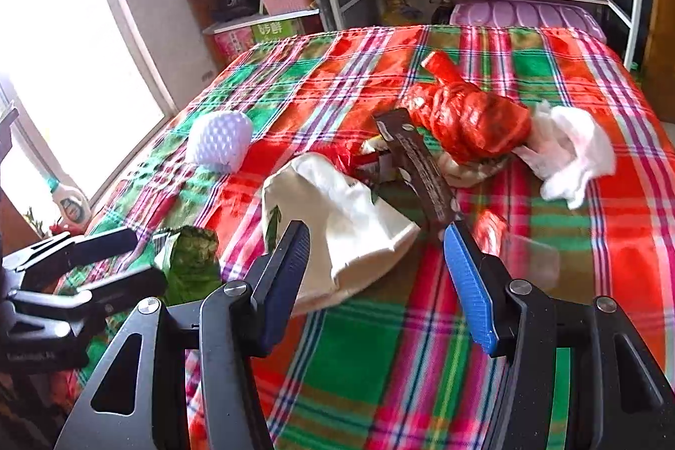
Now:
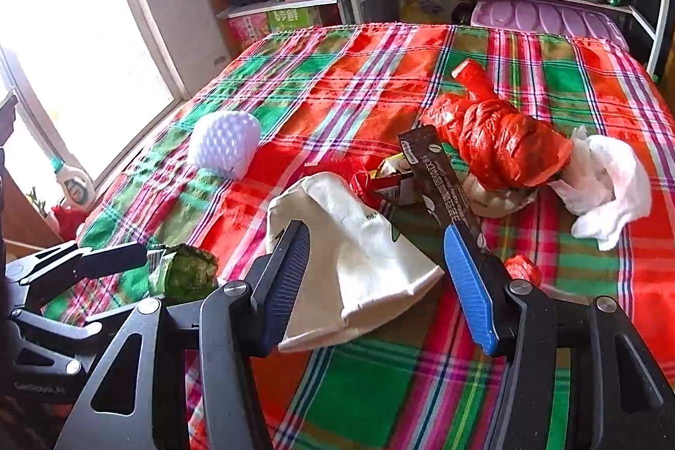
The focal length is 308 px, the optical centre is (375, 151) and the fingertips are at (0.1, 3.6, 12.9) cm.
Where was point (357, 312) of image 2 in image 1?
[345, 271]
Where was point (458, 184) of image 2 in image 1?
[430, 157]
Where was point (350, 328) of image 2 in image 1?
[341, 291]
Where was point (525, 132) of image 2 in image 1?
[487, 105]
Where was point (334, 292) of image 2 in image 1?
[324, 257]
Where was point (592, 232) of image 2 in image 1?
[560, 193]
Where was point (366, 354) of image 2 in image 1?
[357, 314]
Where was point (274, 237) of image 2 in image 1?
[268, 213]
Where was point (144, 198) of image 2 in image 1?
[145, 199]
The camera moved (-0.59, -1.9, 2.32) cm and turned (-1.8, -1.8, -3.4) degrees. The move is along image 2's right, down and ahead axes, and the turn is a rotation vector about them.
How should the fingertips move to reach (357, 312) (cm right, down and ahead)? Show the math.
Match in image 1: (345, 271)
Lens distortion: too large to triangulate
Depth ≈ 12.9 cm
Right of the camera ≈ -0.8 cm
Down from the camera ≈ 7.5 cm
From the fingertips = (right, down, depth) − fingertips = (-0.8, 7.5, 12.9) − (0.1, 3.6, 12.9) = (-0.9, 3.9, 0.0) cm
Between the fingers? no
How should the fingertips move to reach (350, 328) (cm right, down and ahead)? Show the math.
Match in image 1: (341, 291)
Lens distortion: too large to triangulate
Depth ≈ 13.7 cm
Right of the camera ≈ -1.2 cm
Down from the camera ≈ 9.0 cm
From the fingertips = (right, down, depth) − fingertips = (-1.2, 9.0, 13.7) − (0.1, 3.6, 12.9) = (-1.3, 5.4, 0.8) cm
Between the fingers? no
